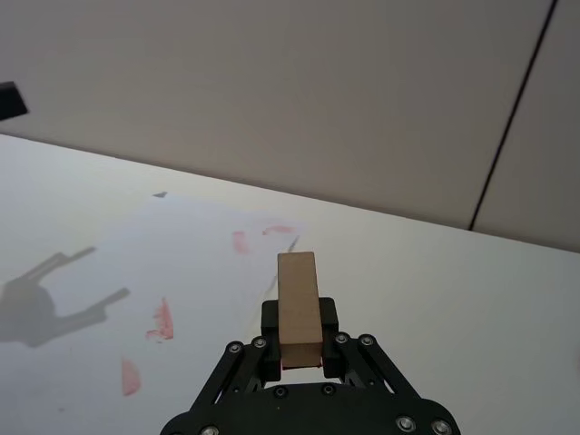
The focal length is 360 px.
Pixel <245, 311>: less than 7 inches from camera? Return a boolean.
False
nearer the camera? pixel <90, 409> or pixel <53, 187>
pixel <90, 409>
In this picture, how far from the camera is pixel <280, 420>, in inches? A rough figure will do.
4
Tell me the distance from the viewpoint to pixel <447, 201>. Measure in inches. A rough figure will do.
17
What's the camera's distance to pixel <215, 347>, in inches? A rough figure will do.
12
Distance of pixel <550, 50> from the lens, in inches? A rough figure will do.
12
Can you measure pixel <215, 347> to pixel <280, 420>, in inches? A rough figure will do.
8
Estimate the real-world distance between pixel <90, 409> and pixel <550, 50>. Measure in inches. A rough figure will do.
18
